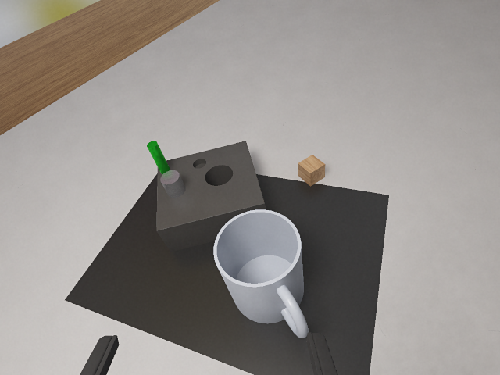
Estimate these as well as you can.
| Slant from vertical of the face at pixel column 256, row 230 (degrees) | 0 |
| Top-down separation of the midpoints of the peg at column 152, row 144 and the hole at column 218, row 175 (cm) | 7.9 |
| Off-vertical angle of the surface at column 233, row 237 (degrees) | 0 |
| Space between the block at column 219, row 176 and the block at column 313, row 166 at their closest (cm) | 6.3 |
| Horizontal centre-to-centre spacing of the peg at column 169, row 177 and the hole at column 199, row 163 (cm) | 5.4 |
